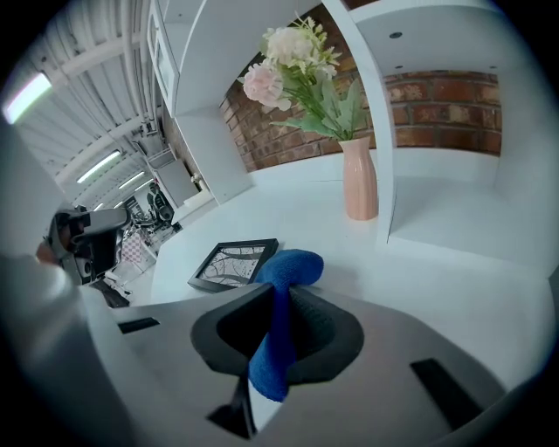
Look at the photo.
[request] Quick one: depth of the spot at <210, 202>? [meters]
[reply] Looks like 1.141 meters.
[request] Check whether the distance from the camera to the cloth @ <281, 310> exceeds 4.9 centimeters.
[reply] Yes
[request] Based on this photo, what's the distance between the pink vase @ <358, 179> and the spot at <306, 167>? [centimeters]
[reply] ~29.4 centimeters
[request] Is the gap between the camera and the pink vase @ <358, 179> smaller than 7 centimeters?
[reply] No
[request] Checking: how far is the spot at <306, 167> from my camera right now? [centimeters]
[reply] Estimated at 44.1 centimeters.
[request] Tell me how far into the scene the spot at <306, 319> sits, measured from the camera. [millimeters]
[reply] That's 75 millimeters.
